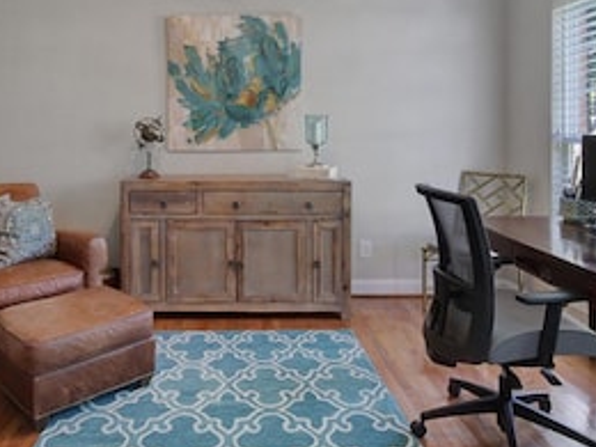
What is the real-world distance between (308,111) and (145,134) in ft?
3.79

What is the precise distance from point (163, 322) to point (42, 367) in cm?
125

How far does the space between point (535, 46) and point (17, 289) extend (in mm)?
3434

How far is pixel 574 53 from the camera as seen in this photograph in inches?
128

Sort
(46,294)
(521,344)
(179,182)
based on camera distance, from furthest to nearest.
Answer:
(179,182)
(46,294)
(521,344)

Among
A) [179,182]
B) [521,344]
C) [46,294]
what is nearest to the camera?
[521,344]

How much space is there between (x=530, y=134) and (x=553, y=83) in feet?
1.21

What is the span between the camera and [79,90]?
11.4ft

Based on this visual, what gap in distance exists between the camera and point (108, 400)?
2.40 m

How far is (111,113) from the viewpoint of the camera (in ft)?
11.5

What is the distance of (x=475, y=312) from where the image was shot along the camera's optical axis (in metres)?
2.04

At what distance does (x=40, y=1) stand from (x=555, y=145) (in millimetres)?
3543

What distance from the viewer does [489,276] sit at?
199 centimetres

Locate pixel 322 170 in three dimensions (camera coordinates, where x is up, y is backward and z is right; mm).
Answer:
(393, -3581, 131)

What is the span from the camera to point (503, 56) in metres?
3.79

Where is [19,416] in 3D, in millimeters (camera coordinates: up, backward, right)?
(-793, -2276, -1205)

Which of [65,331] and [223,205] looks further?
[223,205]

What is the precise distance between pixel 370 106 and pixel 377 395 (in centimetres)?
199

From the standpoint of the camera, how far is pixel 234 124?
12.0ft

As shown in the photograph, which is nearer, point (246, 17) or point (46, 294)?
point (46, 294)

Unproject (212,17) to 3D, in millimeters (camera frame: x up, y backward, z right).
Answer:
(1471, -3469, -623)

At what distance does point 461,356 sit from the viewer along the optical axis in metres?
2.09
